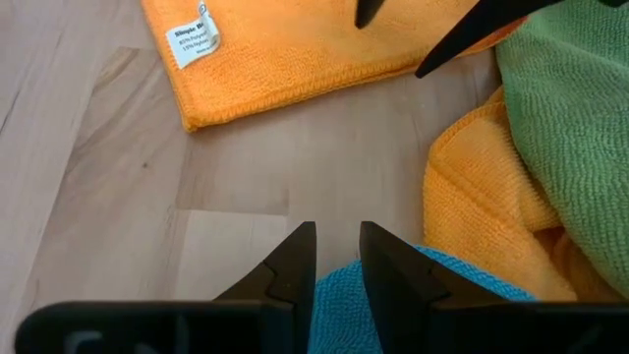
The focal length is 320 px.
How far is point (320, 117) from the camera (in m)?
0.154
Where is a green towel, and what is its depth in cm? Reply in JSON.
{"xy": [564, 54], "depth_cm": 15.6}
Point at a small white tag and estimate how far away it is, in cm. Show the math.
Pixel: (193, 38)
Edge pixels: (170, 45), (214, 23)
Size in pixels = sqrt((214 - 170)^2 + (45 - 23)^2) = 49 px
Actual size ≈ 2.4 cm
Depth = focal length * actual size / size in pixels = 320 * 2.4 / 49 = 15.7 cm
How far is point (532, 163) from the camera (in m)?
0.130
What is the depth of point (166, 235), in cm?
12.6
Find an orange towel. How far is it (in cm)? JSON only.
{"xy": [293, 53], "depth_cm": 15.9}
